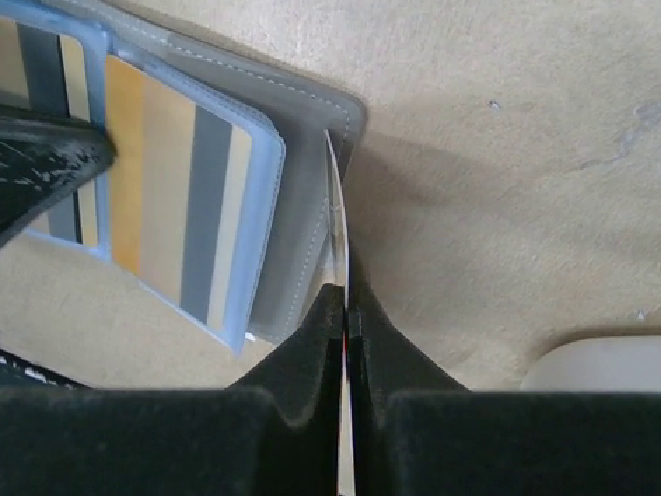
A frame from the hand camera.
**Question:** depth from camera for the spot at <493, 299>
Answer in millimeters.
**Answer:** approx. 175mm

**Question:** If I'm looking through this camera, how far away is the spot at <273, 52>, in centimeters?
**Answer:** approx. 14.9cm

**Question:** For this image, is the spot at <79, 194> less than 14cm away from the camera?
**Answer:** nope

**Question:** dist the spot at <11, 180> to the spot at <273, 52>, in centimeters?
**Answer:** approx. 8.3cm

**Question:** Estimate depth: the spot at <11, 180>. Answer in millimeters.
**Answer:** approx. 158mm

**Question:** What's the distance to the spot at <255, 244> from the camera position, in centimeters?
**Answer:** approx. 18.0cm

